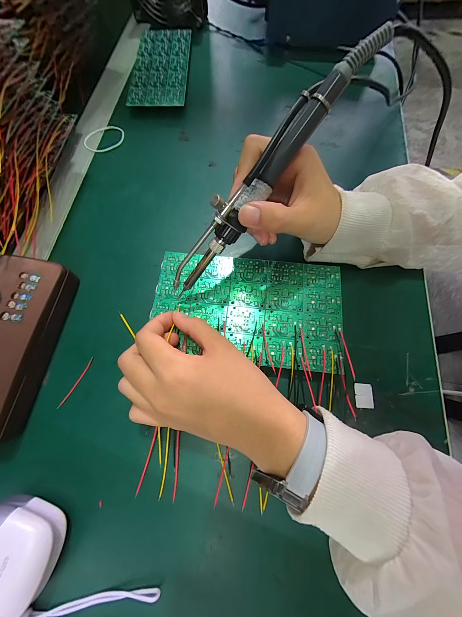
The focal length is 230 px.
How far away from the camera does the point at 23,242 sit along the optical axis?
9.75 inches

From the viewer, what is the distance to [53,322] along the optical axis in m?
0.21

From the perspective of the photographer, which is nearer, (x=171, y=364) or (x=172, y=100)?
(x=171, y=364)

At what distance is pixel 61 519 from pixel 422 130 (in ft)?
6.38

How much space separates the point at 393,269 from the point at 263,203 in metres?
0.17

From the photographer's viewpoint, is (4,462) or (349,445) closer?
(349,445)

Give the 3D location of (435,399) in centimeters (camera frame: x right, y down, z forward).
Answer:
(17.9, 7.9, 20.0)

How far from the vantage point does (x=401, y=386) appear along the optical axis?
0.20 metres

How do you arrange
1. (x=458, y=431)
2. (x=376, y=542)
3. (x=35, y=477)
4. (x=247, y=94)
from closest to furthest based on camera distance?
1. (x=376, y=542)
2. (x=35, y=477)
3. (x=458, y=431)
4. (x=247, y=94)

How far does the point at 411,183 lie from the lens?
0.20 metres

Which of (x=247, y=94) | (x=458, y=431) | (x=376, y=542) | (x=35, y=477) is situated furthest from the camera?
(x=247, y=94)

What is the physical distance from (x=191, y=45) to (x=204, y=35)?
4.8 cm

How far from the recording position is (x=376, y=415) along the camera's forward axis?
196 millimetres

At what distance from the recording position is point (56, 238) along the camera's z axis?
25.6 cm

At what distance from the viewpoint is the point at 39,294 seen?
0.20 metres

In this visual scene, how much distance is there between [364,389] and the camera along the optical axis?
20.2 centimetres

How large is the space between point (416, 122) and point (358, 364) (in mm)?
1758

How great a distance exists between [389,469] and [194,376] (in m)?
0.13

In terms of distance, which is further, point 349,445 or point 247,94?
point 247,94

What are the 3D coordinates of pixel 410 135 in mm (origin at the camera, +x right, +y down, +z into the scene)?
(970, -936, 1240)

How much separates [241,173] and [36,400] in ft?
0.84

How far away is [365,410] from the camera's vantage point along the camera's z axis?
19.7 cm

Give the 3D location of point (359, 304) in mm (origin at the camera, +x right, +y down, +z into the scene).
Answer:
(131, -4, 234)
